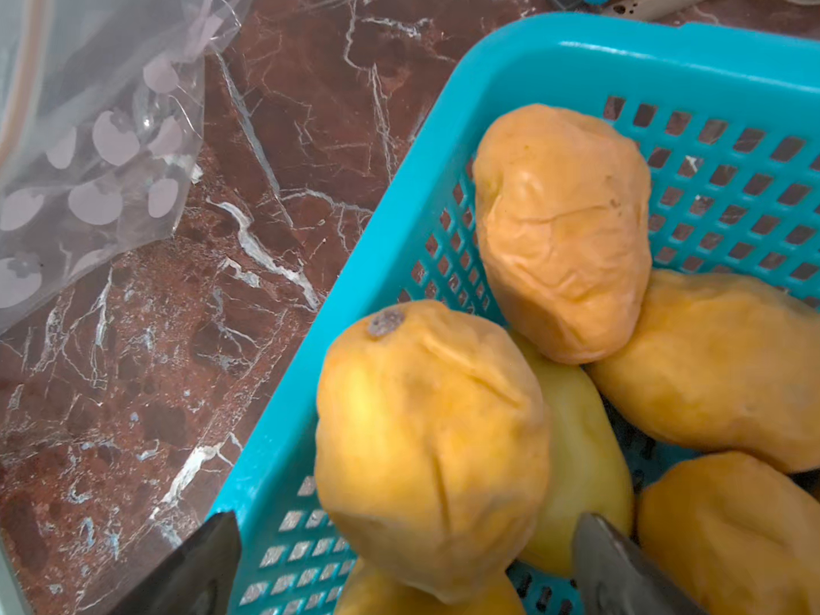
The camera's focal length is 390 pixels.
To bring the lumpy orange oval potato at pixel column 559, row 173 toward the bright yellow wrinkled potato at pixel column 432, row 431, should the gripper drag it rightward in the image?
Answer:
no
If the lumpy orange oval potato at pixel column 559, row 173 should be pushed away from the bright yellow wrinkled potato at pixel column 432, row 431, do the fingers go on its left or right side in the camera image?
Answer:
left
